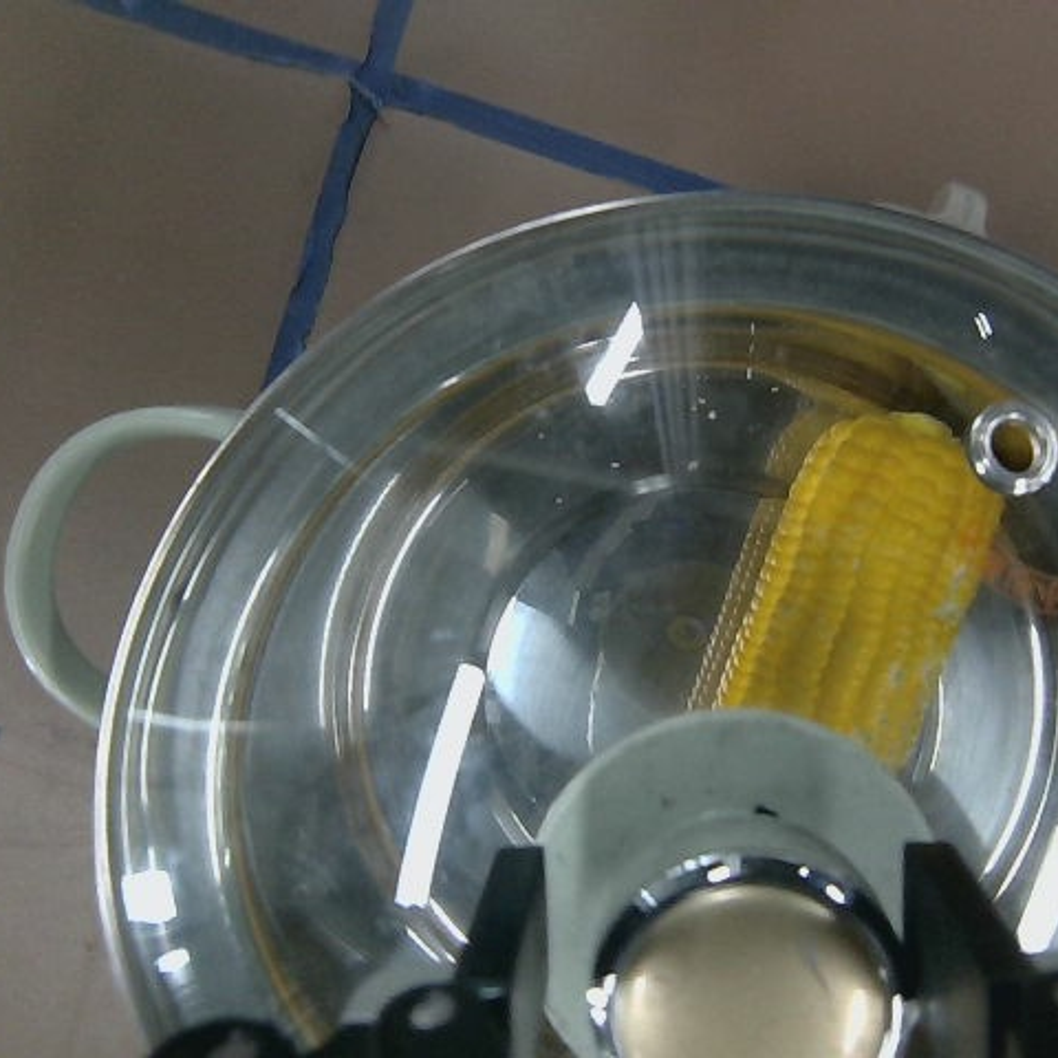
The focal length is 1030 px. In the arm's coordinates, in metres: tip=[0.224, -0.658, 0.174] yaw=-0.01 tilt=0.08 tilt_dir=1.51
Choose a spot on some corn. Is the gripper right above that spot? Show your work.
Corn: pixel (858, 596)
Going straight down, the gripper lands at: (721, 898)
Gap right in the image ≈ 0.038 m
Gap up in the image ≈ 0.039 m
Image right, in the arm's axes = (cos(yaw), sin(yaw)) = (cos(-0.01), sin(-0.01)) = (1.000, -0.010)
Image up, in the arm's axes = (-sin(yaw), cos(yaw)) = (0.010, 1.000)
Move = gap right × image right + gap up × image up = 0.038 × (1.000, -0.010) + 0.039 × (0.010, 1.000) = (0.038, 0.039) m
New position = tip + move = (0.224, -0.658) + (0.038, 0.039) = (0.262, -0.619) m
Distance to move = √(0.038² + 0.039²) = 0.054 m
Lined up (within 0.02 m)? 0.054 ≥ 0.02, so no
